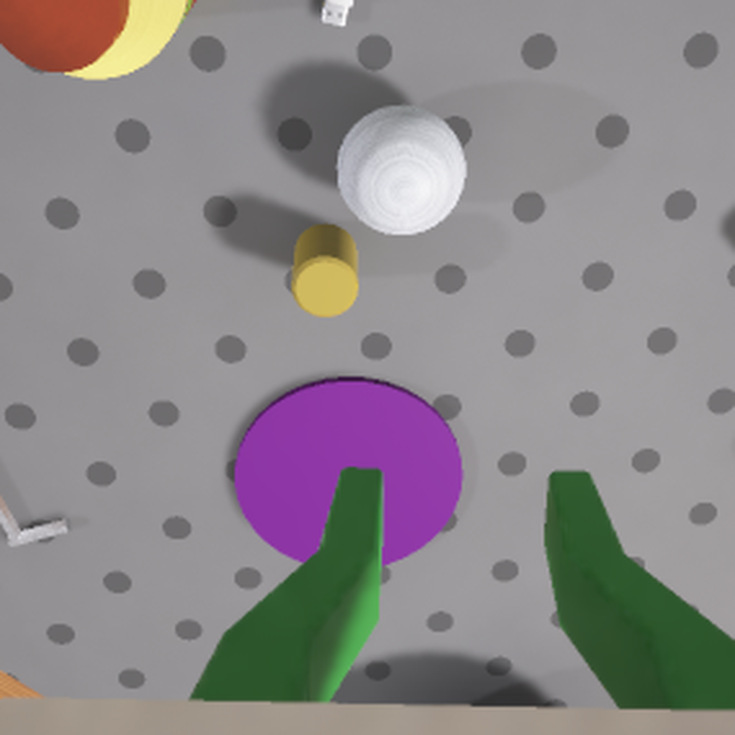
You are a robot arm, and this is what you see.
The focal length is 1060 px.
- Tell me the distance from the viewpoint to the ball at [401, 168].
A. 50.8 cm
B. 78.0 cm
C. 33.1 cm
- C
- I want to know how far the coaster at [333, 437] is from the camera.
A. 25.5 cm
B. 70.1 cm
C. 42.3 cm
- C
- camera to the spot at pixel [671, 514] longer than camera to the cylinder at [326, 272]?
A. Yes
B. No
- A
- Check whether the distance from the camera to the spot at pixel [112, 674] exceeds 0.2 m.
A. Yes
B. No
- A
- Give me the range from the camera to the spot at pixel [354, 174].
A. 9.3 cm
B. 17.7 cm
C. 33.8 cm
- C
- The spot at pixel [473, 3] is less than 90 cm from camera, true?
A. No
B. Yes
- B
